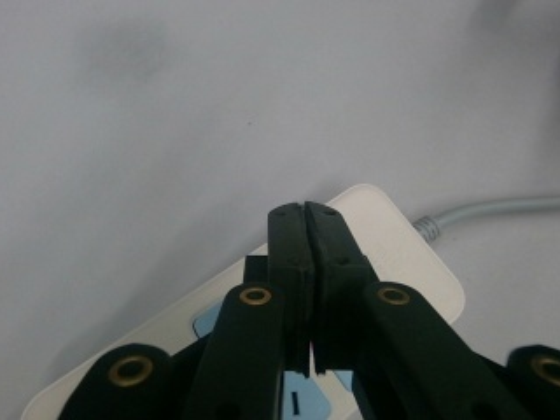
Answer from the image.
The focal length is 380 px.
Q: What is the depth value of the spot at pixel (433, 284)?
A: 160 mm from the camera.
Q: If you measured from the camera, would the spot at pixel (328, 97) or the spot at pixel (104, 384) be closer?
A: Going with the spot at pixel (104, 384).
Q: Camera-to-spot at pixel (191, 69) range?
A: I'd say 221 mm.
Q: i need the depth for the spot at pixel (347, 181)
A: It's roughly 207 mm from the lens.
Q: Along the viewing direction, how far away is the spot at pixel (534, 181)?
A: That's 223 mm.
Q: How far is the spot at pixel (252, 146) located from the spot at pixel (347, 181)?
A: Straight line: 55 mm.
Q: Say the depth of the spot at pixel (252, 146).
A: About 207 mm from the camera.
